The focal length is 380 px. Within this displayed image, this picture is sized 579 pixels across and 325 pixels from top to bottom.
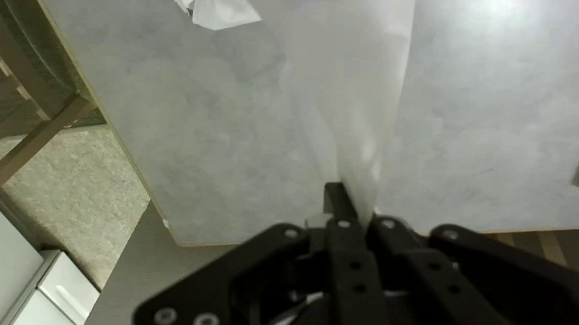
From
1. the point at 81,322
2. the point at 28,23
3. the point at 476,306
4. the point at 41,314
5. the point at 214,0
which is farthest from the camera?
the point at 81,322

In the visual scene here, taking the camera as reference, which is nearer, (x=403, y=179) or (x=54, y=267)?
(x=403, y=179)

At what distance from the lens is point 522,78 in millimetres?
449

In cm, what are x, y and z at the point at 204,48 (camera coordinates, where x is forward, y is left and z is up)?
(47.6, 10.8, 14.4)

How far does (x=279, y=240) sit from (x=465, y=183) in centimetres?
51.0

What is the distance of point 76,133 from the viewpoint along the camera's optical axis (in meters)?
1.694

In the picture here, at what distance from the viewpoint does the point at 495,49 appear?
0.432 meters

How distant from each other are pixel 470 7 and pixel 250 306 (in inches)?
16.55

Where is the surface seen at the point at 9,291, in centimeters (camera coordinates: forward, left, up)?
(197.3, 150.1, -69.3)

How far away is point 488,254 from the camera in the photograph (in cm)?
11.1

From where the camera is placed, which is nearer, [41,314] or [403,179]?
[403,179]

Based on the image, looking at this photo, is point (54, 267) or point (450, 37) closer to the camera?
point (450, 37)

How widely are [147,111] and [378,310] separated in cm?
53.2

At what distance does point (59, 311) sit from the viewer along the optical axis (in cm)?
221.2

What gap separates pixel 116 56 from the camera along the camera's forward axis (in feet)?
1.637

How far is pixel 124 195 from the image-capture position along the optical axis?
6.307 ft

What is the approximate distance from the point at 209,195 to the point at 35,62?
58.8cm

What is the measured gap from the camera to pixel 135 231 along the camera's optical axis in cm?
100.9

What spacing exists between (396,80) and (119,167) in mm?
1865

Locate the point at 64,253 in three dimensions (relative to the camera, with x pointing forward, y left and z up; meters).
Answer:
(2.291, 1.395, -0.567)

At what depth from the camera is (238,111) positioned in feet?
1.730

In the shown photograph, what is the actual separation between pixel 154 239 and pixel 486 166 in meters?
0.777

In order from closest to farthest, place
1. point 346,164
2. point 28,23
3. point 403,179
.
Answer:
point 346,164, point 403,179, point 28,23
